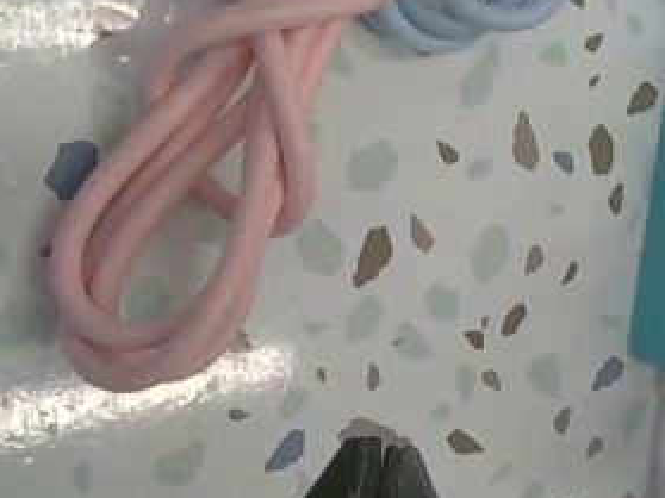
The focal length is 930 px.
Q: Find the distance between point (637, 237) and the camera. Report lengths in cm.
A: 36.1 cm.
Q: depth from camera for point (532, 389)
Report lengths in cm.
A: 33.7 cm.
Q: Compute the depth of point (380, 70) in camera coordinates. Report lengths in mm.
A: 286 mm.
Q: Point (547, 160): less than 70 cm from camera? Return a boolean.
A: True
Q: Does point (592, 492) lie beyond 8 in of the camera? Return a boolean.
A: True
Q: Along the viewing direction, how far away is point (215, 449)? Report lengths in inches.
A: 10.5 in.
